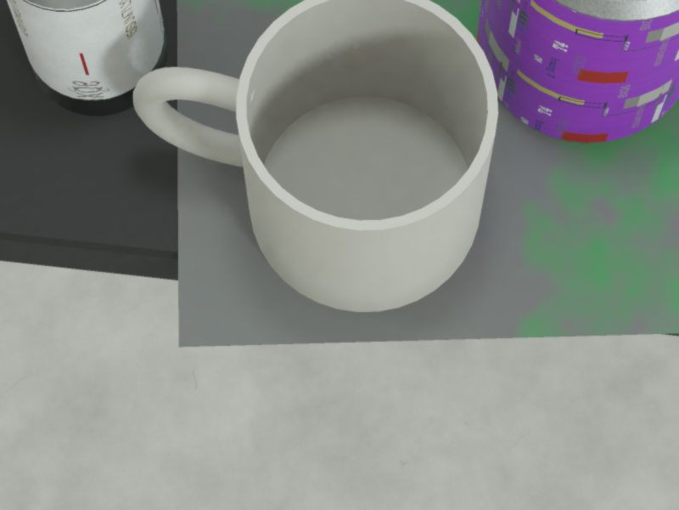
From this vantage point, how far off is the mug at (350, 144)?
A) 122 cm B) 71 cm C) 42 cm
B
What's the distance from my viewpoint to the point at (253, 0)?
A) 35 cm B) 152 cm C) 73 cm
C
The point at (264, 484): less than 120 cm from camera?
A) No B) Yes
A
